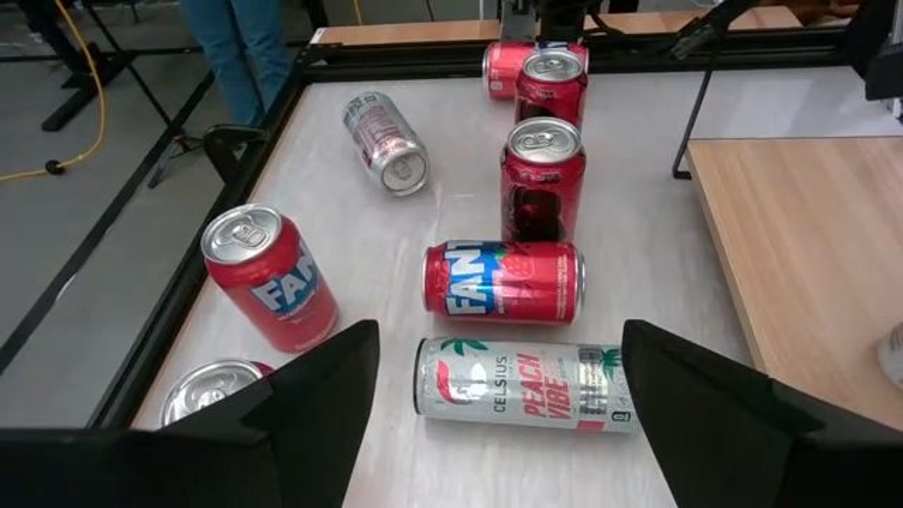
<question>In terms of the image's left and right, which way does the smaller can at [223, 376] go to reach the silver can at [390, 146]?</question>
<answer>right</answer>
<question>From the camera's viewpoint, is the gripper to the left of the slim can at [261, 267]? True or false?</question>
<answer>False.</answer>
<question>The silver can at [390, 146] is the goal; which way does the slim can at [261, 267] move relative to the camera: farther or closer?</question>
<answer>farther</answer>
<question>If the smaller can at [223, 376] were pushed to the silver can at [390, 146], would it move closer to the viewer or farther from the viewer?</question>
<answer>farther</answer>
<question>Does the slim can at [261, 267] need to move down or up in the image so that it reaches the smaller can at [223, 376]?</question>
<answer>down</answer>
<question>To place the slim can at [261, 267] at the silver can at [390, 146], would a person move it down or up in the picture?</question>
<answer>up</answer>
